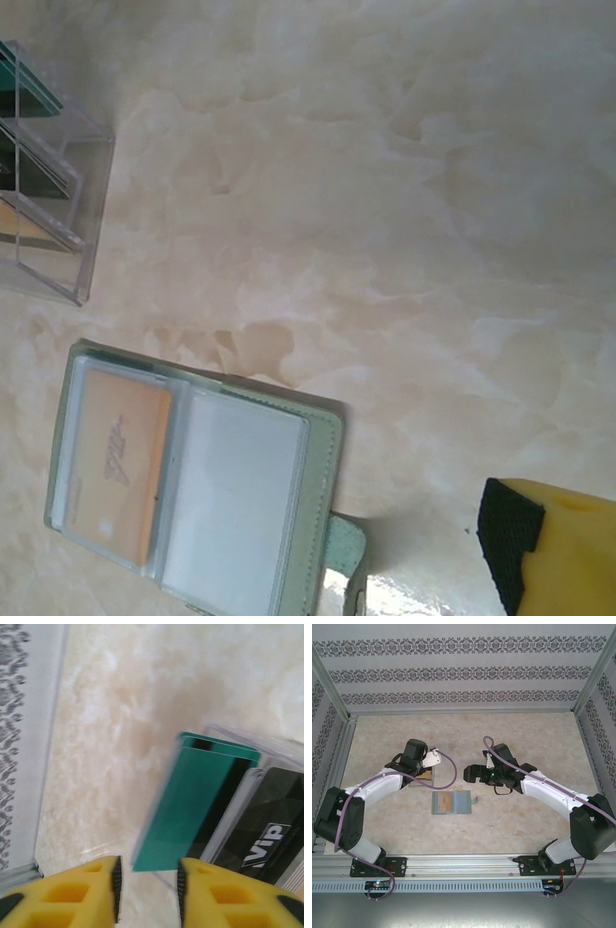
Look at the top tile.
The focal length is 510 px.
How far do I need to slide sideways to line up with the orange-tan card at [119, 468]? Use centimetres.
left by 6 centimetres
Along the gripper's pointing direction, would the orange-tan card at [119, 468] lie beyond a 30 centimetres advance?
no
